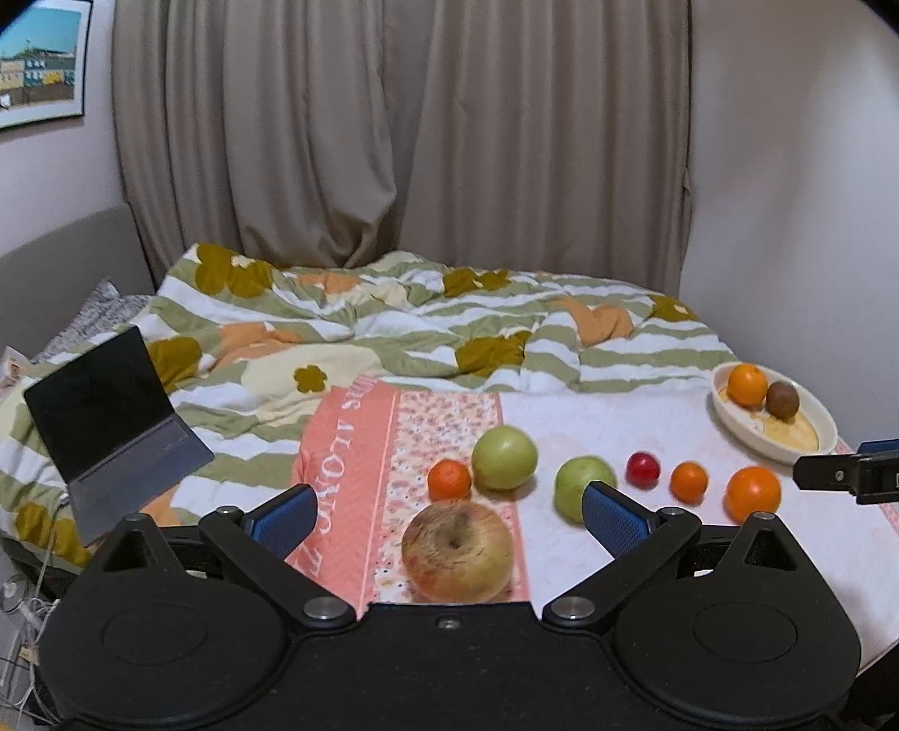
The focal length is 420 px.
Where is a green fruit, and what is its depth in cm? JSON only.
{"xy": [504, 455], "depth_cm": 33.2}
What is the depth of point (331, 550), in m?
0.292
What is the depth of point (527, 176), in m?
1.331
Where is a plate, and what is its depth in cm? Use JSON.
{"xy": [747, 427], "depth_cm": 36.7}
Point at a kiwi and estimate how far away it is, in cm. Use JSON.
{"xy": [781, 402], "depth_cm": 41.1}
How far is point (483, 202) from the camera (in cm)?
139.6
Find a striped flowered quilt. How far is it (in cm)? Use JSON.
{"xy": [248, 341], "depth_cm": 87.1}
